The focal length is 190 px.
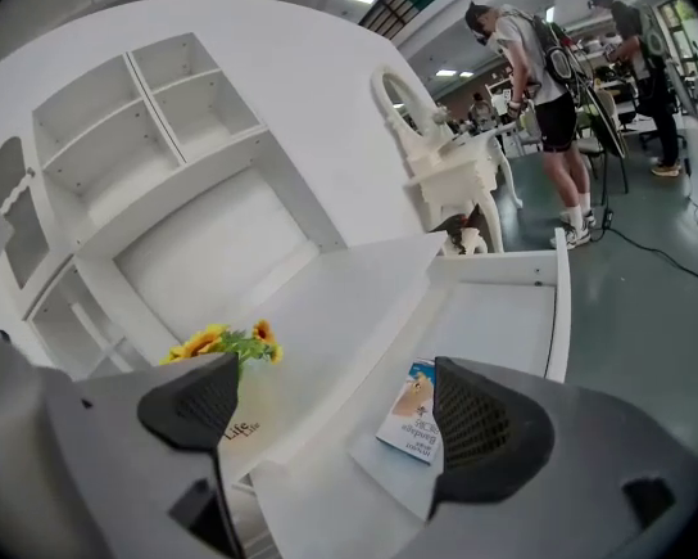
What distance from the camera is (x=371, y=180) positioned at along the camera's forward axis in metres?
1.018

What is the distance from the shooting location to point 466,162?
32.71 inches

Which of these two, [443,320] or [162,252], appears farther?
[162,252]

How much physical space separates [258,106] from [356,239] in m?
0.809

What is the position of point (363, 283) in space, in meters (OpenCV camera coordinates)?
(0.034, 0.009, 0.443)

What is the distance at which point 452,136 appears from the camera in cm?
141.1

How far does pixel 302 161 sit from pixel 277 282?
1.844 ft

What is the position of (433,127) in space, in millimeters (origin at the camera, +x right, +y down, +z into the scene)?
(727, -1245, 1299)

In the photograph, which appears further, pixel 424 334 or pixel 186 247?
pixel 186 247

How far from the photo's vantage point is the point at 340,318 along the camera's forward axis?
379 millimetres

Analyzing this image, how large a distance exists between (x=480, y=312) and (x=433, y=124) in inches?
68.47

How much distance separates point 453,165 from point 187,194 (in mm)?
1255

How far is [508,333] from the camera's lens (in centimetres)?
27.2

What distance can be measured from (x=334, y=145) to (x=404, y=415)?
1093 millimetres

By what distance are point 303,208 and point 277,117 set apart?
1.627 feet

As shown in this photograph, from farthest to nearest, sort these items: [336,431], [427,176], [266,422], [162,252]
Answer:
[427,176] → [162,252] → [336,431] → [266,422]

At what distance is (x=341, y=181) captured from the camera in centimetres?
91.1

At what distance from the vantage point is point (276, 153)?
56.9 cm

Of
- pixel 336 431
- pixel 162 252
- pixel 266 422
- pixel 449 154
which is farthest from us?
pixel 449 154

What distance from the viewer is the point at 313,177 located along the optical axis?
2.704 feet

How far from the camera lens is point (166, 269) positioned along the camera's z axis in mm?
550

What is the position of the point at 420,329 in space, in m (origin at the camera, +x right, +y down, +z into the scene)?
(0.152, 0.107, 0.402)

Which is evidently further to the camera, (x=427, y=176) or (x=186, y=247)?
(x=427, y=176)
